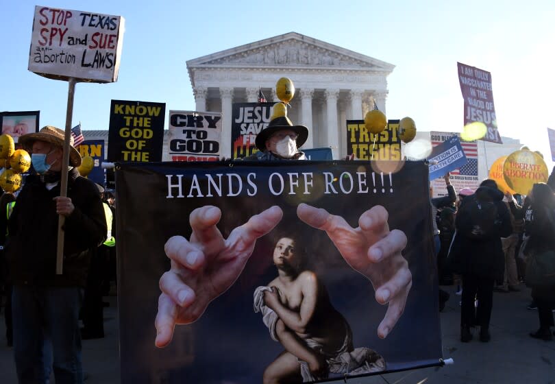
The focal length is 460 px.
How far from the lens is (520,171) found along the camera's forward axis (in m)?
7.27

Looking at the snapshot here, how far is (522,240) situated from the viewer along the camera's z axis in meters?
8.68

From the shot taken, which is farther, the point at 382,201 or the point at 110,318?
the point at 110,318

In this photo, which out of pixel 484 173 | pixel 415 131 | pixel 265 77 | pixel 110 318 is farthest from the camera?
pixel 265 77

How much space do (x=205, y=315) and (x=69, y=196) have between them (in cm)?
111

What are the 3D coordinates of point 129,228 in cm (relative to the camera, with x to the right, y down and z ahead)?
(-86, 21, 269)

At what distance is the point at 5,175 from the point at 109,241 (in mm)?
1974

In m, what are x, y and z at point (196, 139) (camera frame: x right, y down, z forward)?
(-1.51, -0.98, 8.64)

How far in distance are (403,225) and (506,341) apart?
8.50ft

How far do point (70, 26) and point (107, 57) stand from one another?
11.3 inches

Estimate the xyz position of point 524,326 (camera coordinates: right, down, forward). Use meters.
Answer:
(2.87, 1.56, 5.39)

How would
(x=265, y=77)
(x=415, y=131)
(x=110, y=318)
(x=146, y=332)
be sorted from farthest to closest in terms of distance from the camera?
(x=265, y=77) > (x=110, y=318) > (x=415, y=131) > (x=146, y=332)

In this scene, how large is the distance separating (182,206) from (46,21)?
4.82 feet

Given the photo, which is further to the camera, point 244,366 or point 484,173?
point 484,173

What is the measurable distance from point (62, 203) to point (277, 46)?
45.7 m

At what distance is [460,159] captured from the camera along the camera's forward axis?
29.0 ft

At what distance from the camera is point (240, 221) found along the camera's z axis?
9.27 feet

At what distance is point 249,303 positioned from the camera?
111 inches

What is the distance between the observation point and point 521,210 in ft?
22.3

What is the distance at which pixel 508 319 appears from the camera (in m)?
5.73

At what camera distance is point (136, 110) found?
838cm

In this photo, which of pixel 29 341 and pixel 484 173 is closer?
pixel 29 341

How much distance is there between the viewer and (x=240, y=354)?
2.76 meters
